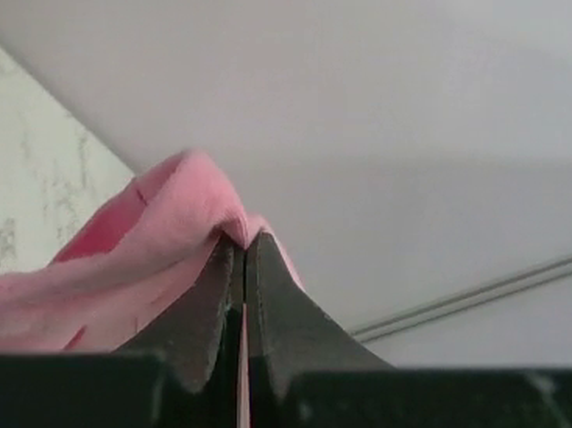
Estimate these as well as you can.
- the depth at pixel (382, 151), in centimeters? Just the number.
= 90.8
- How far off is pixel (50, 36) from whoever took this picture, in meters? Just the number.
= 0.761
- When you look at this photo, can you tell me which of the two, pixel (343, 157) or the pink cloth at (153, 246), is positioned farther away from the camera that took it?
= pixel (343, 157)
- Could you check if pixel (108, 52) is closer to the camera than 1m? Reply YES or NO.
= YES.
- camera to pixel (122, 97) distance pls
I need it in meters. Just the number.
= 0.831
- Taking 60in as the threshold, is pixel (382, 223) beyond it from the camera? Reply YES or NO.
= NO.
